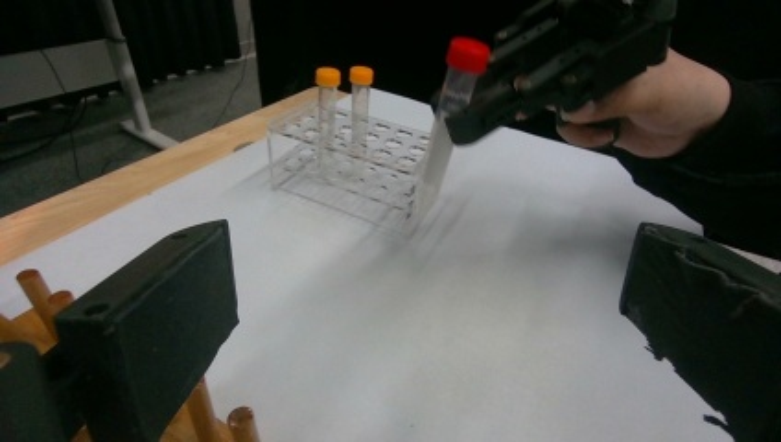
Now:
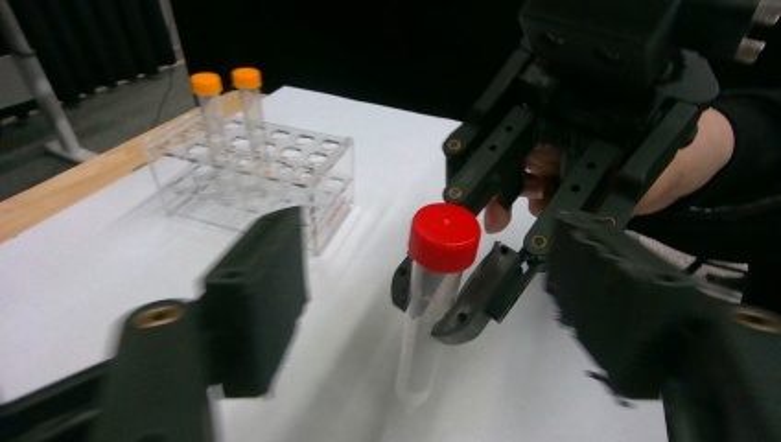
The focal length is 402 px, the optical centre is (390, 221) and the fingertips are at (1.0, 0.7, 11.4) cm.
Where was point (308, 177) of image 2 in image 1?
[412, 166]
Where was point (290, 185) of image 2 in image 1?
[393, 171]
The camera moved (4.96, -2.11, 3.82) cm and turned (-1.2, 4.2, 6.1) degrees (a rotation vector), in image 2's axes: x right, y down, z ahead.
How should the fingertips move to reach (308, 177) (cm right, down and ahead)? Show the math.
In image 1: (412, 166)
Lens distortion: small
With the camera's turn undone = (412, 166) rotated by (1.2, -4.2, -6.1) degrees = (376, 157)
Parallax in x = 376 - 308 = 68 px
Pixels from centre = 376 - 390 = -14 px
Depth = (focal length × move right - pixels from centre × move ahead) / parallax = (402 × 4.96 - (-14) × 3.82) / 68 = (1993.92 - (-53.48)) / 68 = 2047.4 / 68 = 30.1 cm
Right of the camera = (x - centre x) × depth / focal length = (308 - 390) × 30.1 / 402 = -6.1 cm
Down from the camera = (y - centre y) × depth / focal length = (177 - 221) × 30.1 / 402 = -3.3 cm
From the fingertips = (right, down, depth) - fingertips = (-6.1, -3.3, 30.1) - (1.0, 0.7, 11.4) = (-7.1, -4.0, 18.7) cm
Between the fingers? no
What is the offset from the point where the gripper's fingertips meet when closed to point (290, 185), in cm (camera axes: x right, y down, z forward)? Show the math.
In image 1: (393, 171)
Lens distortion: small
With the camera's turn undone = (393, 171) rotated by (1.2, -4.2, -6.1) degrees = (358, 164)
Parallax in x = 358 - 290 = 68 px
Pixels from centre = 358 - 390 = -32 px
Depth = (focal length × move right - pixels from centre × move ahead) / parallax = (402 × 4.96 - (-32) × 3.82) / 68 = (1993.92 - (-122.24)) / 68 = 2116.16 / 68 = 31.1 cm
Right of the camera = (x - centre x) × depth / focal length = (290 - 390) × 31.1 / 402 = -7.7 cm
Down from the camera = (y - centre y) × depth / focal length = (185 - 221) × 31.1 / 402 = -2.8 cm
From the fingertips = (right, down, depth) - fingertips = (-7.7, -2.8, 31.1) - (1.0, 0.7, 11.4) = (-8.7, -3.5, 19.7) cm
Between the fingers? no
